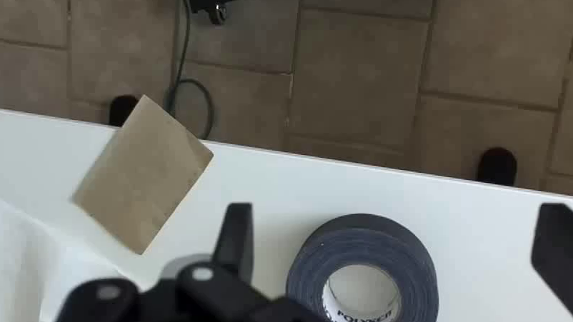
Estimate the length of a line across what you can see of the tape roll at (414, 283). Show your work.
Actual span ≈ 14.8 cm
Opposite edges: (287, 275), (436, 275)
Span in pixels = 436 − 287 = 149 px
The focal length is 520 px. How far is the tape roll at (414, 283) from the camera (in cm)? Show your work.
Distance = focal length × actual span / span in pixels = 520 × 14.8 / 149 = 51.7 cm
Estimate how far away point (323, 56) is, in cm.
133.2
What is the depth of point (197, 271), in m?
0.11
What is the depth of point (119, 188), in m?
0.60
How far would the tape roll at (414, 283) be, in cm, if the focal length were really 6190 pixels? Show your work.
Distance = focal length × actual span / span in pixels = 6190 × 14.8 / 149 = 614.8 cm
